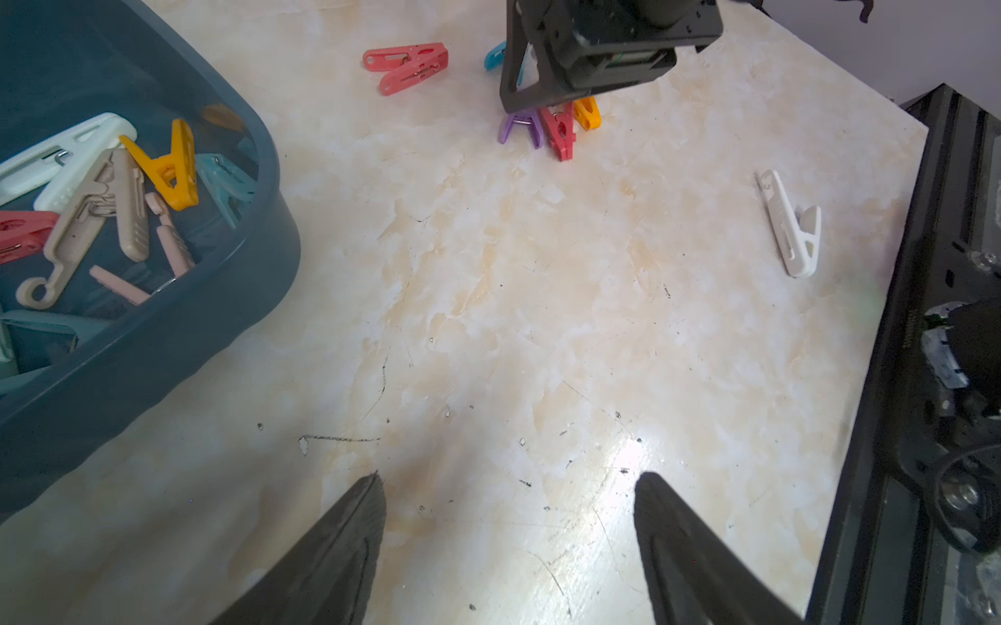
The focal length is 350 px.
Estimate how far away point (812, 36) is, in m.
0.387
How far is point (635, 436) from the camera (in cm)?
18.8
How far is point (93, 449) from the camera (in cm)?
14.0
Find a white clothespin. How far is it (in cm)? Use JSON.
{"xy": [797, 233], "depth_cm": 24.4}
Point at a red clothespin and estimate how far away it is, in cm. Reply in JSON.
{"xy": [412, 63], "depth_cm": 23.4}
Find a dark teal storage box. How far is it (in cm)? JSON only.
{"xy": [92, 57], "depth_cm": 16.9}
